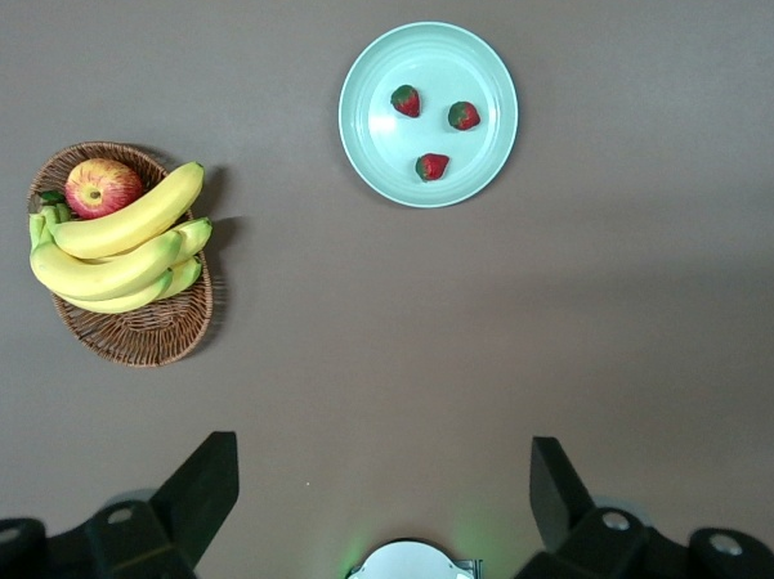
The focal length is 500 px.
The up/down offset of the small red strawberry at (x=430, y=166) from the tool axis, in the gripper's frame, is 0.149 metres up.
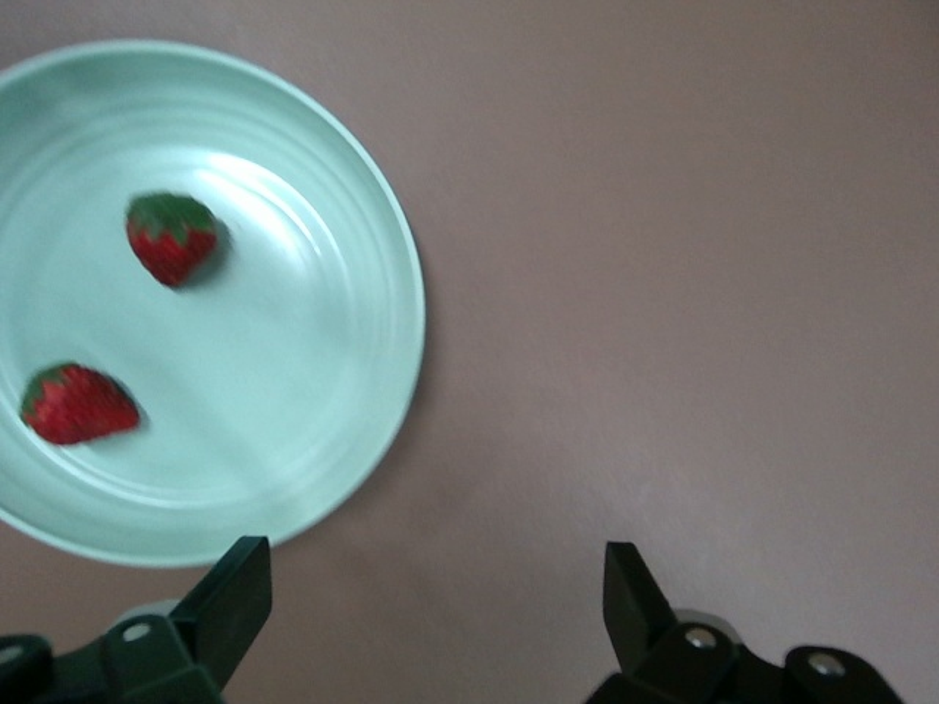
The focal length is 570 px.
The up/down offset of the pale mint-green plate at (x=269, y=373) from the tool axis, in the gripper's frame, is 0.049 metres up.
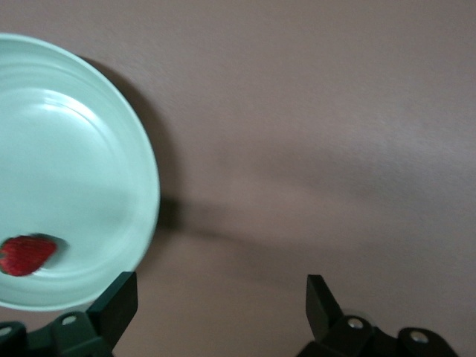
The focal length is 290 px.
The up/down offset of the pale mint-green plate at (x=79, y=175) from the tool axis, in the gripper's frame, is 0.062 metres up.
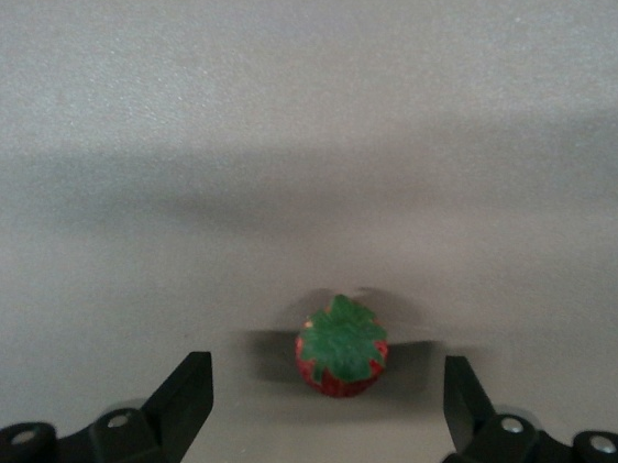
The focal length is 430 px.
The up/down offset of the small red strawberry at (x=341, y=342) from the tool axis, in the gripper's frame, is 0.027 metres up.
